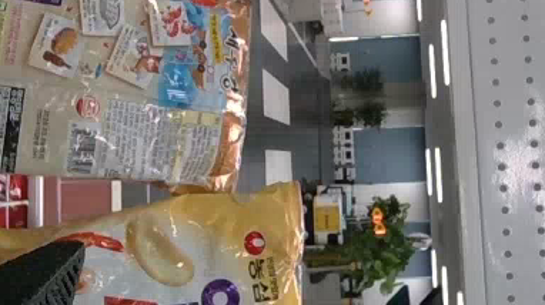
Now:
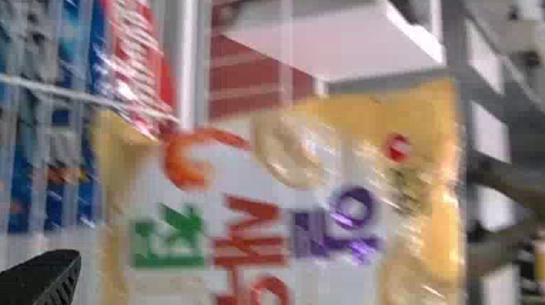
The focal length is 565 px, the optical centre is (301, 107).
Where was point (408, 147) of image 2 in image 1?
[264, 242]
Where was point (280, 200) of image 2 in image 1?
[156, 297]
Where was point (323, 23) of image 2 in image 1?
hidden
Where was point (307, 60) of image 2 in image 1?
hidden
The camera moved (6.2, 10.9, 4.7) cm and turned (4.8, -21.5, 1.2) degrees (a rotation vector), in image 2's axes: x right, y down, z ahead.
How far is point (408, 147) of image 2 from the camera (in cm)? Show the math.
Same point in image 1: (264, 242)
Lens distortion: small
Without the rotation = (264, 242) rotated by (-4.8, 21.5, -1.2) degrees = (488, 300)
Disparity in y = 300 − 147 = 153 px
Pixels from centre = 300 − 107 = 193 px
Depth = (focal length × move down − pixels from centre × move ahead) ÷ disparity = (565 × 10.9 − 193 × 4.7) ÷ 153 = (6158.5 − 907.1) ÷ 153 = 5251.4 ÷ 153 = 34.3 cm
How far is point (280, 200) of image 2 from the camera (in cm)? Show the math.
Same point in image 1: (156, 297)
Lens distortion: small
Without the rotation = (156, 297) rotated by (-4.8, 21.5, -1.2) degrees = (375, 347)
Disparity in y = 347 − 200 = 147 px
Pixels from centre = 347 − 107 = 240 px
Depth = (focal length × move down − pixels from centre × move ahead) ÷ disparity = (565 × 10.9 − 240 × 4.7) ÷ 147 = (6158.5 − 1128) ÷ 147 = 5030.5 ÷ 147 = 34.2 cm
